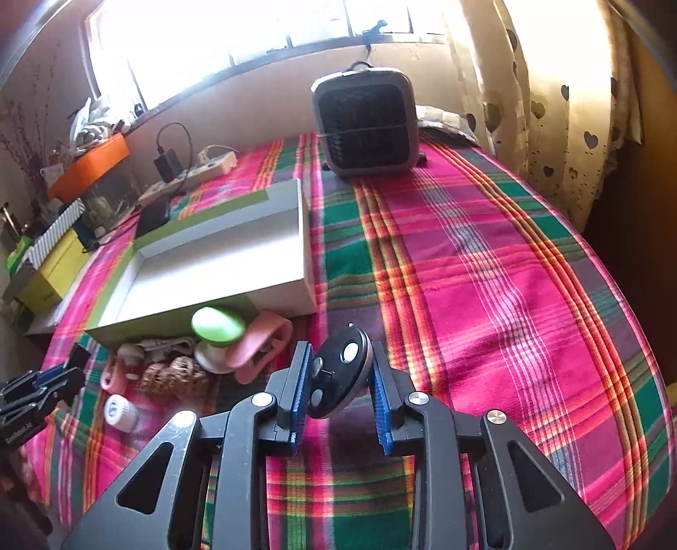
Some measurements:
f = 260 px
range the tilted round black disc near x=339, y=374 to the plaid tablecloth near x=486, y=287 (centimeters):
12.8
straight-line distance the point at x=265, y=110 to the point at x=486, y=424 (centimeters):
66.5
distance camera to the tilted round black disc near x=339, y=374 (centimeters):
10.3
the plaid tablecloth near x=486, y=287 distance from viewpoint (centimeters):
16.5
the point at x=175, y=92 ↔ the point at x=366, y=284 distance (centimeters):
70.6
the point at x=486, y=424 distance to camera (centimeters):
6.1
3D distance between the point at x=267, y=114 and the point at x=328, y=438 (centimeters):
63.8
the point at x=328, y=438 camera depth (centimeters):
12.1
